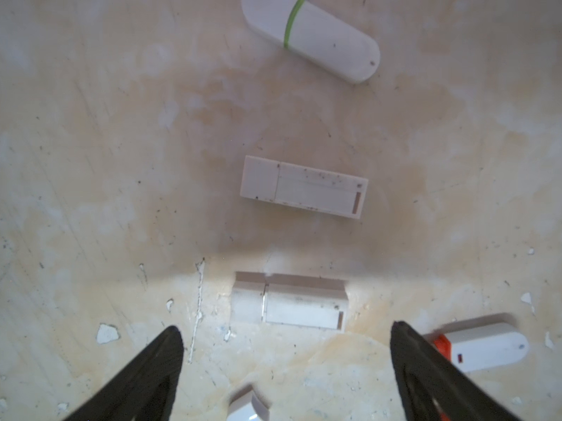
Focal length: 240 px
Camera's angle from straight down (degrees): 12
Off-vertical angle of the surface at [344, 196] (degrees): 84
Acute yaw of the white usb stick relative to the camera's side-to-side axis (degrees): 10
